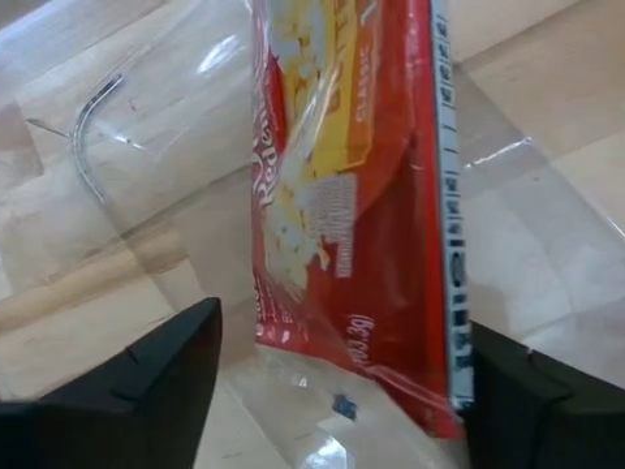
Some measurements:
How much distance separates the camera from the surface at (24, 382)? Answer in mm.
172 mm

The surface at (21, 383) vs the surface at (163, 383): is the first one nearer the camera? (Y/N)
N

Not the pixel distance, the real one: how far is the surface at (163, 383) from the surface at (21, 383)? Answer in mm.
157 mm

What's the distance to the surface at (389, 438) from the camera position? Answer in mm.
161 mm

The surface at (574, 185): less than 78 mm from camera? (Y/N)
N

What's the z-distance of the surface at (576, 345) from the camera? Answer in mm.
159 mm

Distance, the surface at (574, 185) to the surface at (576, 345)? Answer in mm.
58 mm

